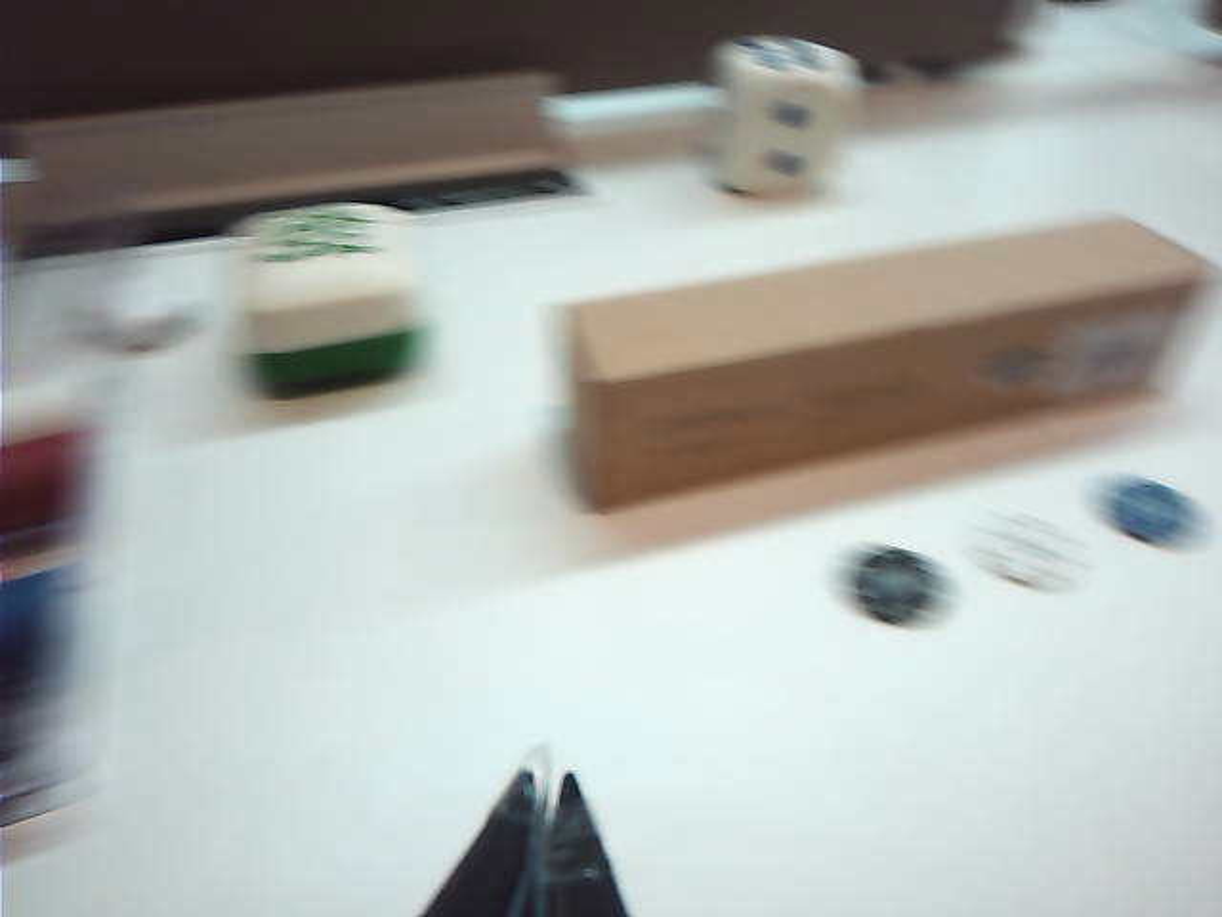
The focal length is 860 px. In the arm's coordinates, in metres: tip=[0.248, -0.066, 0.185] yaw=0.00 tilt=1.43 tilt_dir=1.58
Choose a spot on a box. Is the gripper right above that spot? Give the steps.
Box: at (707, 383)
Spot straight below the gripper: below the picture
Offset right in the picture ~ 0.032 m
Offset up in the picture ~ 0.235 m
Picture right, in the arm's axes = (cos(yaw), sin(yaw)) = (cos(0.00), sin(0.00)) = (1.000, 0.000)
Picture up, in the arm's axes = (-sin(yaw), cos(yaw)) = (0.000, 1.000)
Move = offset right * picture right + offset up * picture up = 0.032 * (1.000, 0.000) + 0.235 * (0.000, 1.000) = (0.032, 0.235) m
Target = tip + move = (0.248, -0.066) + (0.032, 0.235) = (0.280, 0.169) m
Distance to move = sqrt(0.032**2 + 0.235**2) = 0.237 m
Lined up (within 0.02 m)? 0.237 >= 0.02, so no
